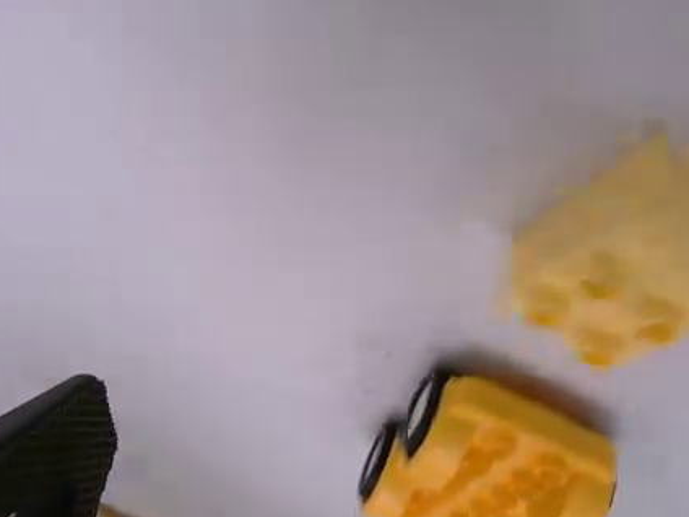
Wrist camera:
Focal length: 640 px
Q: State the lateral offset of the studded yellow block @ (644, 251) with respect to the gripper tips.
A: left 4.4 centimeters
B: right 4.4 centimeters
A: B
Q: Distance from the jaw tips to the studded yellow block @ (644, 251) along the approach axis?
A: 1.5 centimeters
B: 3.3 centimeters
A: B
